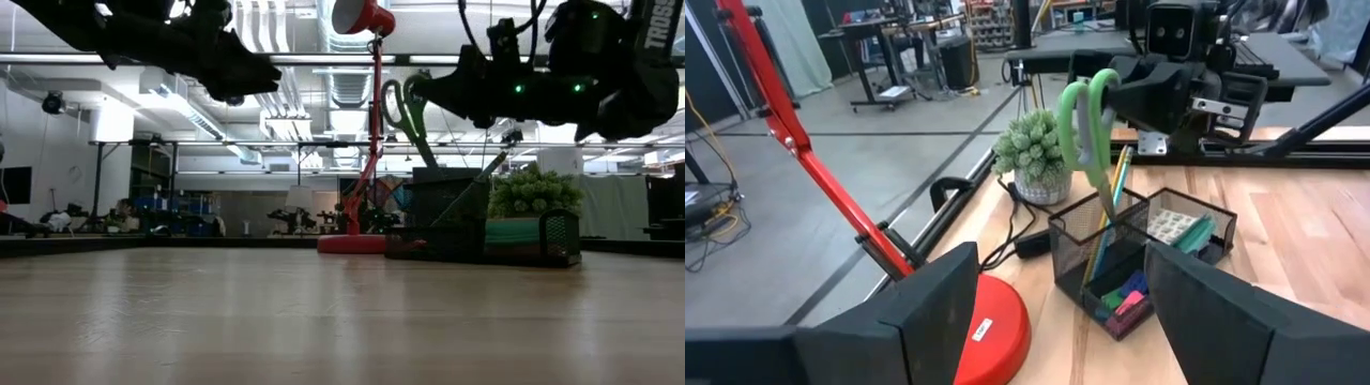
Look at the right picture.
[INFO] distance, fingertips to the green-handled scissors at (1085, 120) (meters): 0.164
